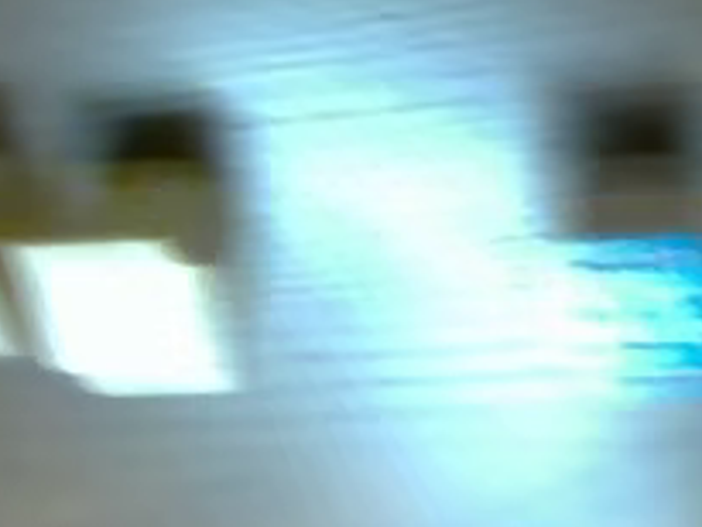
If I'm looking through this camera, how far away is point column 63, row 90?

22.0 centimetres.

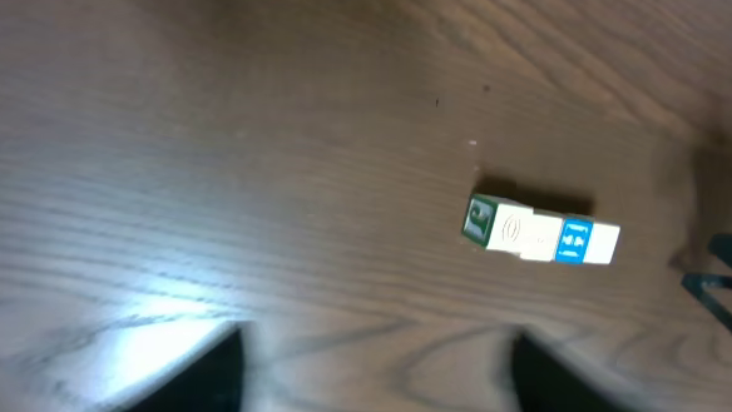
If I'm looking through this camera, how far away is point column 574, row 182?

31.0 centimetres.

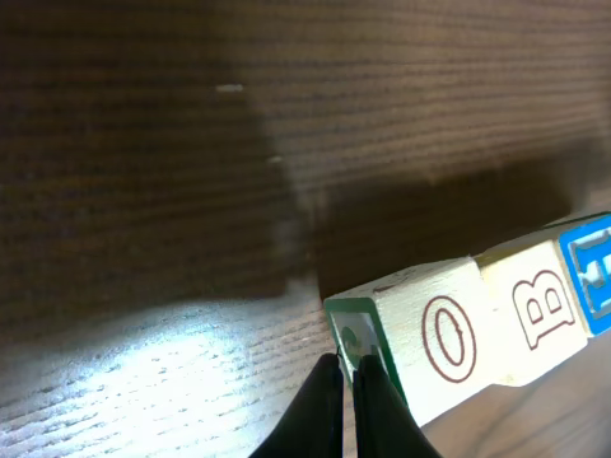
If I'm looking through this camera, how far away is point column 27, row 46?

7.1 centimetres.

